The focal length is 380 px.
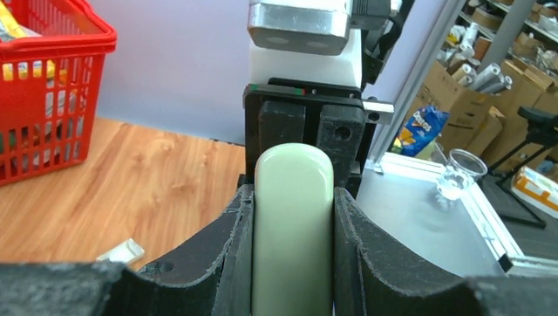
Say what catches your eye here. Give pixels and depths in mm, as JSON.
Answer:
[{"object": "trolley", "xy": [547, 120], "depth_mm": 2143}]

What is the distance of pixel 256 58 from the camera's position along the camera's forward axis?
0.624 feet

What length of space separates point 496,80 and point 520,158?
68.4 cm

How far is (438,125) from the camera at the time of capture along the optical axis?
1609mm

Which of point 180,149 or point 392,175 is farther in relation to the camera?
point 392,175

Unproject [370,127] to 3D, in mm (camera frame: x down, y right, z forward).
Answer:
(-17, 51, 207)

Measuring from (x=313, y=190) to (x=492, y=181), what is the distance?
3014mm

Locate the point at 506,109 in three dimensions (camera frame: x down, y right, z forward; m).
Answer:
(-0.356, 1.670, 2.663)

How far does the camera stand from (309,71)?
0.19 meters

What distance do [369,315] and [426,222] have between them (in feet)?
2.51

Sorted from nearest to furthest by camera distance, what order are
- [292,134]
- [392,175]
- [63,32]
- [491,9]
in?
1. [292,134]
2. [63,32]
3. [392,175]
4. [491,9]

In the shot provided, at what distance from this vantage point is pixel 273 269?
122 mm

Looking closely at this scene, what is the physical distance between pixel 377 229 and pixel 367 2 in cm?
9.7

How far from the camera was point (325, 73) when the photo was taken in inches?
7.48

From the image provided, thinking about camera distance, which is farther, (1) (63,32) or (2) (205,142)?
(2) (205,142)

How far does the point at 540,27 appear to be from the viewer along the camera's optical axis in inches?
156.83

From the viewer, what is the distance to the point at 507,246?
0.77 metres

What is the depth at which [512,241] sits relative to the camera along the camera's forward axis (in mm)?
796
